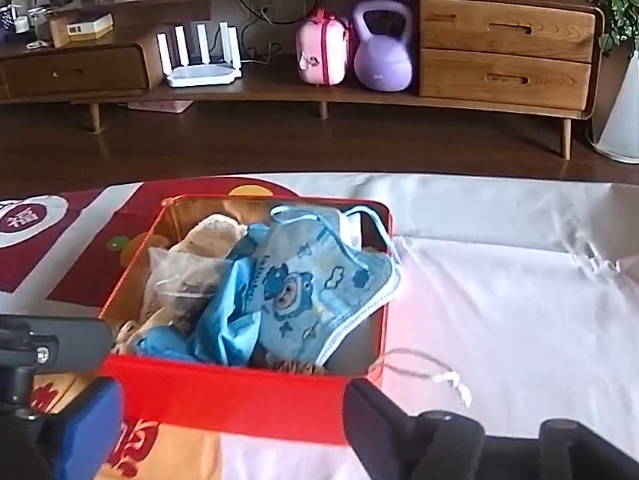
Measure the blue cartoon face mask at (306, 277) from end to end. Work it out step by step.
Physical size ≈ 10.6 cm
Opposite edges: (261, 321), (374, 211)
Apparent size = √((374 − 261)² + (321 − 211)²) = 158 px
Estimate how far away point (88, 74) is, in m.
1.80
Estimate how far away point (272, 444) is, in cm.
33.9
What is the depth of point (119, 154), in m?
1.81
